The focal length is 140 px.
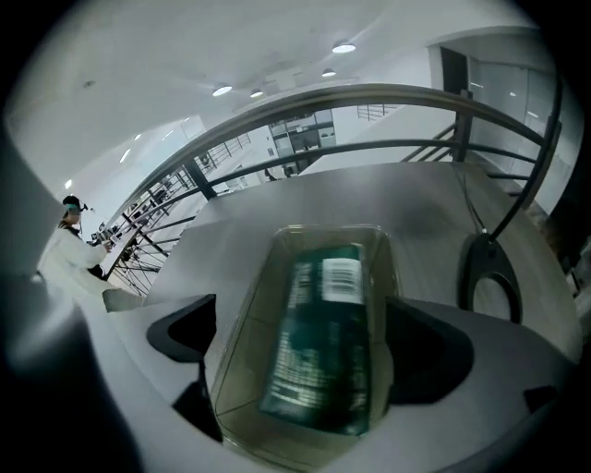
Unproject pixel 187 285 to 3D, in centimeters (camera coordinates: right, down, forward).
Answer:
(-29.4, 14.3, 31.7)

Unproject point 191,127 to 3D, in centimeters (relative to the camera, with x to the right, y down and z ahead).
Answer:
(-423.1, -433.6, 412.4)

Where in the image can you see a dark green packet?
(324, 333)

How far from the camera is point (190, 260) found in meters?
0.387

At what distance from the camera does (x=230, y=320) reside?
230mm

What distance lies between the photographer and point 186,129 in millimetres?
4122

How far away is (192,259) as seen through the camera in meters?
0.390

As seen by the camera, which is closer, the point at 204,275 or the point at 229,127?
the point at 204,275

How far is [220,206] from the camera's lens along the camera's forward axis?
605mm

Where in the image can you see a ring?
(489, 267)

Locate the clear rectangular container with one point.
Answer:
[241,319]

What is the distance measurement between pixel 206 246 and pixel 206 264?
85mm

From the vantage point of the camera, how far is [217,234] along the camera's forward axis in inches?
17.51

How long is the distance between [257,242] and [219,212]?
0.316 m

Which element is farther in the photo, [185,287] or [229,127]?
[229,127]

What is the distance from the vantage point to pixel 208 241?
0.429 metres

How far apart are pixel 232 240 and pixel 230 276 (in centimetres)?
12.7

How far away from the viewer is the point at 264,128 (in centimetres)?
676.5

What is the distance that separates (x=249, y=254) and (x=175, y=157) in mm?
697
